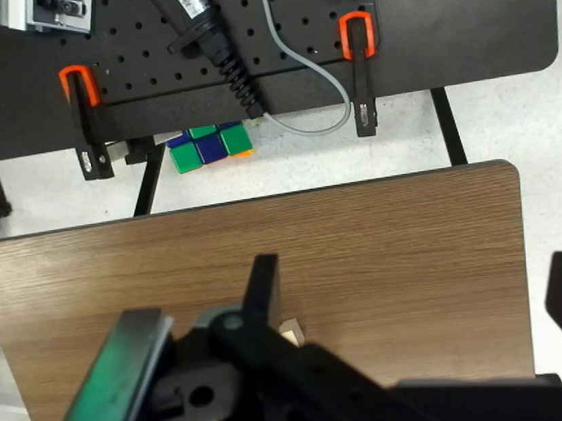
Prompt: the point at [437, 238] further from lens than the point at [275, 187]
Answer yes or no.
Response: no

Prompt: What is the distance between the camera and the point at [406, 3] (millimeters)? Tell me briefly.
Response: 441 mm from the camera.

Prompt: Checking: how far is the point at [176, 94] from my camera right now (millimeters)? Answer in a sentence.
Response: The camera is 498 mm from the point at [176, 94].

